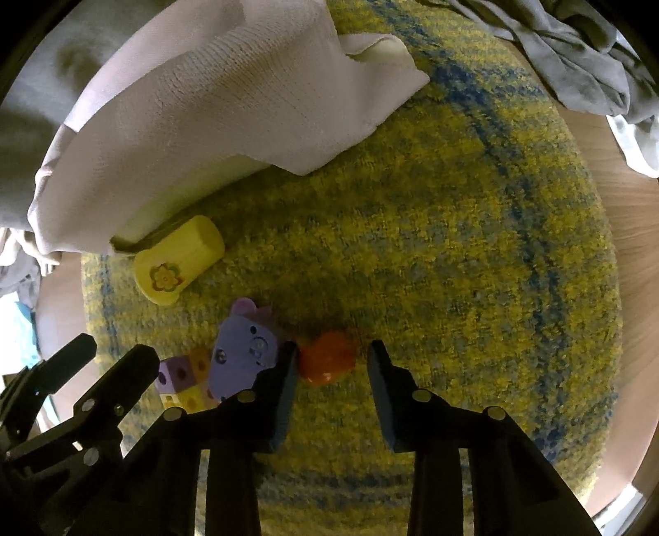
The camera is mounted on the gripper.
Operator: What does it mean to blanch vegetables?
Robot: Boil briefly, then chill in ice water
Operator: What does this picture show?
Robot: A robot gripper reaches toward small colourful toys on a round surface covered in yellow and blue woven fabric, with pale and grey cloths around it.
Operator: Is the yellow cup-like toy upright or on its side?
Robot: It is lying on its side.
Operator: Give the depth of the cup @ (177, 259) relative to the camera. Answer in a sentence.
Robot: The camera sees the cup @ (177, 259) at a depth of 12.7 centimeters.
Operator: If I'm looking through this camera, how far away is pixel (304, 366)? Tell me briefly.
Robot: The z-distance from the camera to pixel (304, 366) is 11.7 centimeters.
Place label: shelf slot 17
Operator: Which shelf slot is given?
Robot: The label gives shelf slot 17.
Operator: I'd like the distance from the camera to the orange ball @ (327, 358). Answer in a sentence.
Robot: Measured from the camera, the orange ball @ (327, 358) is 11.6 centimeters away.
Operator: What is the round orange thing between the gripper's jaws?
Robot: A small ball-like object
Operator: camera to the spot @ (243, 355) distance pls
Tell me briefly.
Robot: The spot @ (243, 355) is at a depth of 12.1 centimeters.
